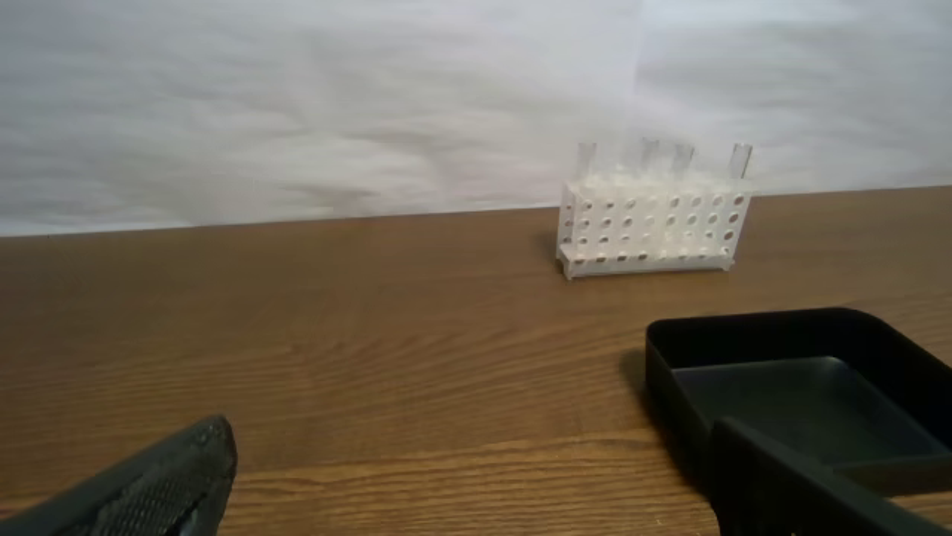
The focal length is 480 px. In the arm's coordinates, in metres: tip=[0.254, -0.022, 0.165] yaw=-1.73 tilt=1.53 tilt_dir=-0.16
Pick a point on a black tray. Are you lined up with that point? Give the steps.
Black tray: at (811, 372)
Going straight down, the gripper lands: below the image
Offset right in the image ≈ 0.258 m
Offset up in the image ≈ 0.223 m
Image right, in the arm's axes = (cos(yaw), sin(yaw)) = (cos(-1.73), sin(-1.73)) = (-0.159, -0.987)
Image up, in the arm's axes = (-sin(yaw), cos(yaw)) = (0.987, -0.159)
Move = offset right × image right + offset up × image up = 0.258 × (-0.159, -0.987) + 0.223 × (0.987, -0.159) = (0.179, -0.290) m
Target = tip + move = (0.254, -0.022) + (0.179, -0.290) = (0.433, -0.312) m
Length of the move = √(0.179² + (-0.290)²) = 0.341 m
Lined up (within 0.02 m)? 0.341 ≥ 0.02, so no
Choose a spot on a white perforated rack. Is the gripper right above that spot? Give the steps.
White perforated rack: at (652, 218)
Going straight down, the gripper lands: below the image
Offset right in the image ≈ 0.164 m
Offset up in the image ≈ 0.355 m
Image right, in the arm's axes = (cos(yaw), sin(yaw)) = (cos(-1.73), sin(-1.73)) = (-0.159, -0.987)
Image up, in the arm's axes = (-sin(yaw), cos(yaw)) = (0.987, -0.159)
Move = offset right × image right + offset up × image up = 0.164 × (-0.159, -0.987) + 0.355 × (0.987, -0.159) = (0.324, -0.218) m
Target = tip + move = (0.254, -0.022) + (0.324, -0.218) = (0.578, -0.240) m
Length of the move = √(0.324² + (-0.218)²) = 0.391 m
Lined up (within 0.02 m)? 0.391 ≥ 0.02, so no
